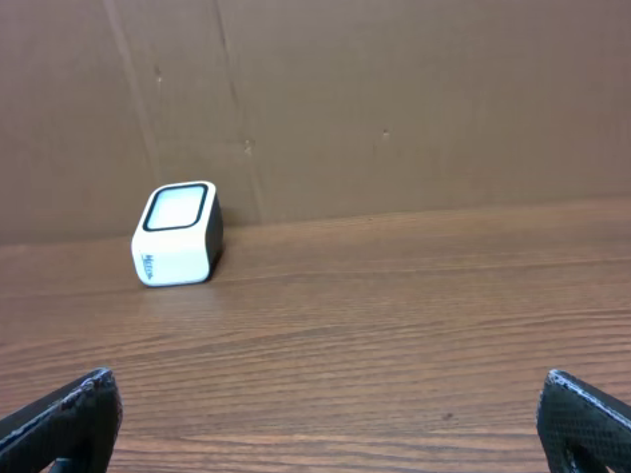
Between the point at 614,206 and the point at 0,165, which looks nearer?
the point at 614,206

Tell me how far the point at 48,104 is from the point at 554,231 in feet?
2.30

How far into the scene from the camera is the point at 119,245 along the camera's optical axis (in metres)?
0.66

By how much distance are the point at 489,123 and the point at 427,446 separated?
42.9 centimetres

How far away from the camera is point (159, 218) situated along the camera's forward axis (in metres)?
0.53

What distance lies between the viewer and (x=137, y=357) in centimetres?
40.9

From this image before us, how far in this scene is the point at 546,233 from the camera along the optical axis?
514 mm

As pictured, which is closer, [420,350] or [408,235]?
[420,350]

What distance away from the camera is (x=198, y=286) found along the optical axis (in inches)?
20.23

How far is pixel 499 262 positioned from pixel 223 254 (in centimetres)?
34.3

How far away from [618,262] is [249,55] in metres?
0.49

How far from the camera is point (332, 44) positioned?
542 mm

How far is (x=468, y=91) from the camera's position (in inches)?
21.50

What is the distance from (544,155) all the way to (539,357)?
336 mm

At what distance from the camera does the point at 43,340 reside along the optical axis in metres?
0.46

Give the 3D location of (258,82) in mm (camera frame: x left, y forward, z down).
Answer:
(74, 573, -204)

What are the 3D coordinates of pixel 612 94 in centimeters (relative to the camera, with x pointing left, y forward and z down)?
(-37.2, 52.7, -17.8)

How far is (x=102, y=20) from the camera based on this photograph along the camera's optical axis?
56.2 cm

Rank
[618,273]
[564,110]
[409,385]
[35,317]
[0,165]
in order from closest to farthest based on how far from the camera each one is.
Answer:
1. [409,385]
2. [618,273]
3. [35,317]
4. [564,110]
5. [0,165]

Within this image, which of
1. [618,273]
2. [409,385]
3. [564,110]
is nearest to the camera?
[409,385]

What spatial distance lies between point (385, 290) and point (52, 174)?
1.789ft

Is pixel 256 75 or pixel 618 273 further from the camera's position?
pixel 256 75

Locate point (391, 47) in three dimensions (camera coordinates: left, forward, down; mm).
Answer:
(-94, 534, -235)
